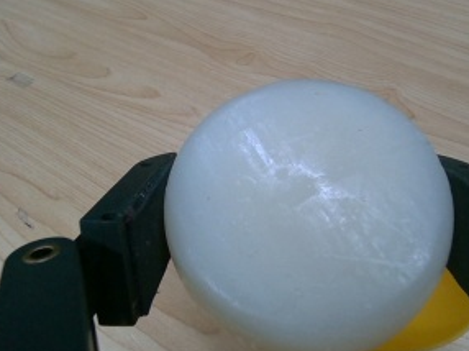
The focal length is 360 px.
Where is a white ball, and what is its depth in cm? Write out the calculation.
Position in the image: (310, 222)
Edges: (209, 116), (411, 318)
Size in the image = √((411 - 209)² + (318 - 116)²) = 286 px
True size ≈ 6.0 cm
Distance = focal length · true size / size in the image = 360 · 6.0 / 286 = 7.6 cm
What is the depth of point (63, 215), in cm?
21.2
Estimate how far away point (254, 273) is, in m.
0.07
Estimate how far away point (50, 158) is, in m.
0.23
